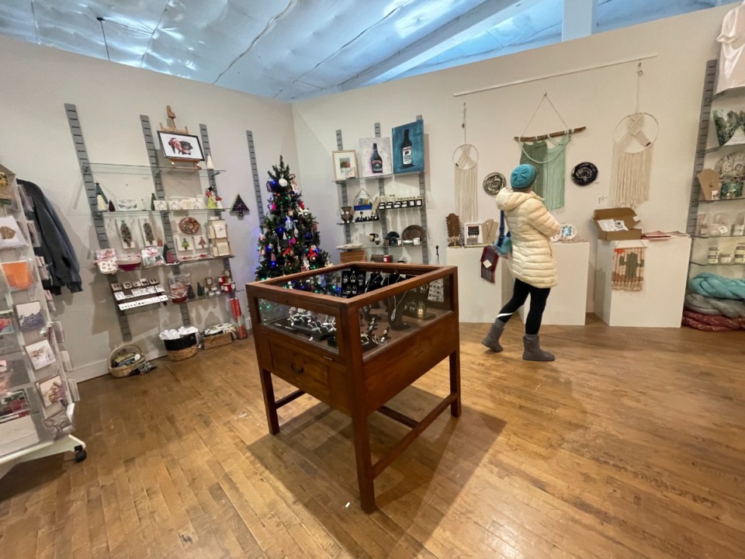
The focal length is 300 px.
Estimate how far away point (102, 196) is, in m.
2.80
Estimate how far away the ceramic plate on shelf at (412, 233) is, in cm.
398.2
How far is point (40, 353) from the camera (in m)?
1.76
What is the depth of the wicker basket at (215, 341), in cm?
344.3
